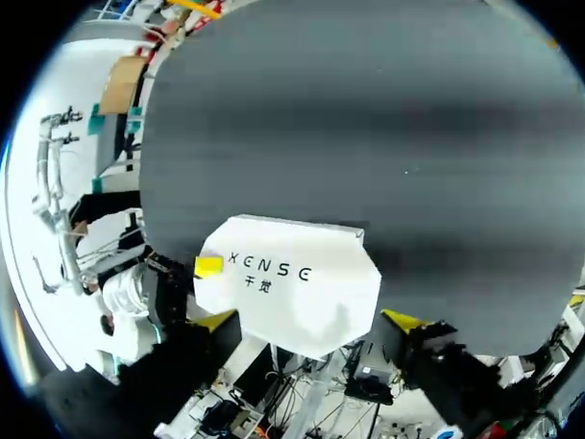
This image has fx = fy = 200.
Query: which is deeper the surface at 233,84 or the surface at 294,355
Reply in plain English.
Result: The surface at 294,355 is farther.
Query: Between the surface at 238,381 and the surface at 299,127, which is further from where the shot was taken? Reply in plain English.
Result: That would be the surface at 238,381.
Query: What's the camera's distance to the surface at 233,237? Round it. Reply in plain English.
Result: I'd say 30 cm.
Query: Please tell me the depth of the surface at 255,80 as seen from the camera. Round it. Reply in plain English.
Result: 28 cm.
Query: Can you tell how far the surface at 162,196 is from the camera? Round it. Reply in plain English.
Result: I'd estimate 48 cm.
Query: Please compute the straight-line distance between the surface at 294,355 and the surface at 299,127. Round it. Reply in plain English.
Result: I'd say 118 cm.
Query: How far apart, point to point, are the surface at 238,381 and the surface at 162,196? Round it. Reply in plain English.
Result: Just about 140 cm.
